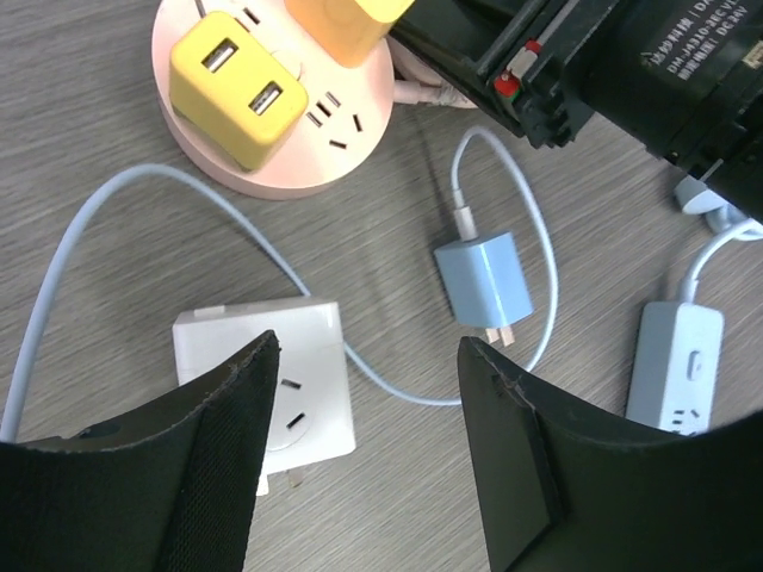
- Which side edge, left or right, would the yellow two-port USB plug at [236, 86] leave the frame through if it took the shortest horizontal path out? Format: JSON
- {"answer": "left"}
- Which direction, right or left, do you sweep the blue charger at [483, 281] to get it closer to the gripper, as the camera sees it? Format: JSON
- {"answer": "left"}
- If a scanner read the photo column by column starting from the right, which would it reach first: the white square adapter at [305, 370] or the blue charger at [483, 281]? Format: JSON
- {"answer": "the blue charger"}
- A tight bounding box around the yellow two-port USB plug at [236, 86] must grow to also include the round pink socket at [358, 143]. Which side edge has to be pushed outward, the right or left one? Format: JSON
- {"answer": "right"}
